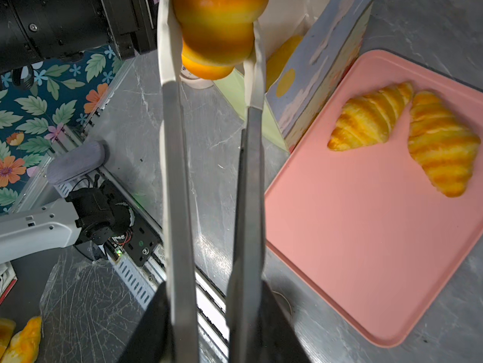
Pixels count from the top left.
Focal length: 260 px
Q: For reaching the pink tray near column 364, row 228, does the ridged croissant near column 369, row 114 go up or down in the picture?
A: down
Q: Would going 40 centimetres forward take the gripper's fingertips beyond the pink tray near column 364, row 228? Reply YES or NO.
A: YES
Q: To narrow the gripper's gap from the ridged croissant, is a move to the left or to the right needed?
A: right
